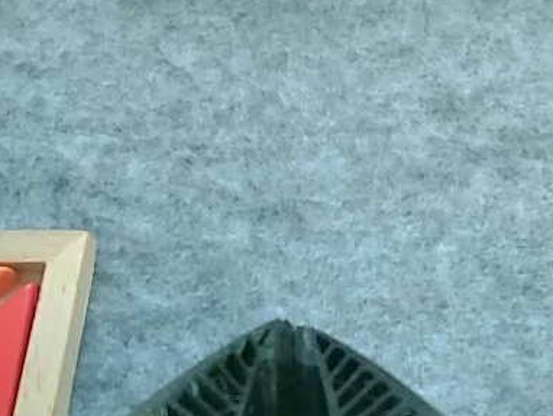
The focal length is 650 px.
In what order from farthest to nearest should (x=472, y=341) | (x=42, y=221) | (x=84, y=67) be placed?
(x=84, y=67) > (x=42, y=221) > (x=472, y=341)

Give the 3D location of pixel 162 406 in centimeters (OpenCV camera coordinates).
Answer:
(-1.6, 2.9, 9.6)

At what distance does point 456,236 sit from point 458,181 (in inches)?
0.69

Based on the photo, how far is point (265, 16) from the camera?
220 millimetres

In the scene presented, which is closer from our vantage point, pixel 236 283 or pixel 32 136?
pixel 236 283

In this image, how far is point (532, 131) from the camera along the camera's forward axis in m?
0.190

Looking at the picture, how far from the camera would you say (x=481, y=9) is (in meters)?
0.212

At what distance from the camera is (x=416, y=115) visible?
197 mm

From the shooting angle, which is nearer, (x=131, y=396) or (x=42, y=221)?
(x=131, y=396)

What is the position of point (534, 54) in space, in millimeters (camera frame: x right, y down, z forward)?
(82, -49, 202)

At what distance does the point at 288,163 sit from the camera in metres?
0.193

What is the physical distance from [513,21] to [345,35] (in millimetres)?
55

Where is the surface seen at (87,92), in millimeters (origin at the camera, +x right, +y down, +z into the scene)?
(-59, -36, 212)

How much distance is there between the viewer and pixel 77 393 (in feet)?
0.557

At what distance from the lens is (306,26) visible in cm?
21.6

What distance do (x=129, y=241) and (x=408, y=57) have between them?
10.3 cm

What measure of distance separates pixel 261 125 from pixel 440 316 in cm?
7.9

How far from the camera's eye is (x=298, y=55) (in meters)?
0.211

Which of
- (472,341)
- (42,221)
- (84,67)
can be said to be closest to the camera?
(472,341)

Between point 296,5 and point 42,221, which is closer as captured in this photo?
point 42,221

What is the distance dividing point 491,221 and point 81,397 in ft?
0.386

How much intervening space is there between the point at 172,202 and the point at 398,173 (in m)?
0.066

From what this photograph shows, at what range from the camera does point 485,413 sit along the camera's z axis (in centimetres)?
15.6
